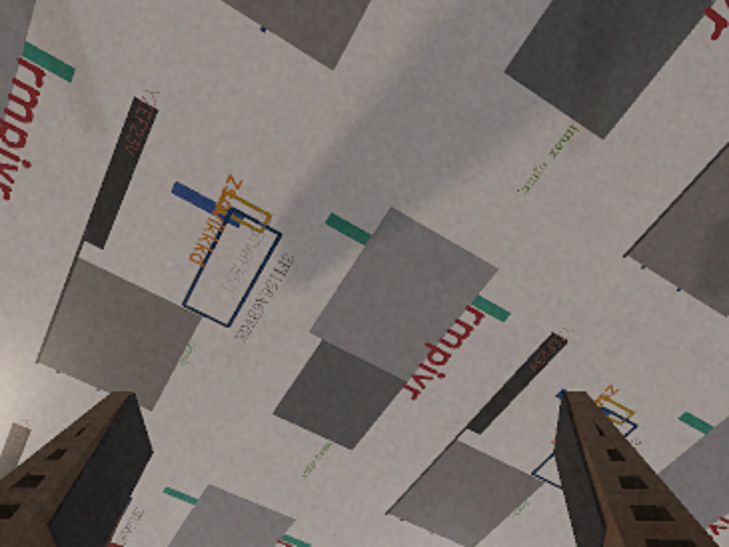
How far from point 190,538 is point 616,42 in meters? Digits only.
0.168
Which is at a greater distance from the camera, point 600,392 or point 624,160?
point 600,392
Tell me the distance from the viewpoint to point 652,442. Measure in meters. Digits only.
0.146
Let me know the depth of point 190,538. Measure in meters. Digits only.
0.180
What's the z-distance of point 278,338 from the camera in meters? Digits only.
0.141
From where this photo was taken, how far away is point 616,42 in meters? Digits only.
0.102
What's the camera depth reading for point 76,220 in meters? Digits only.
0.131
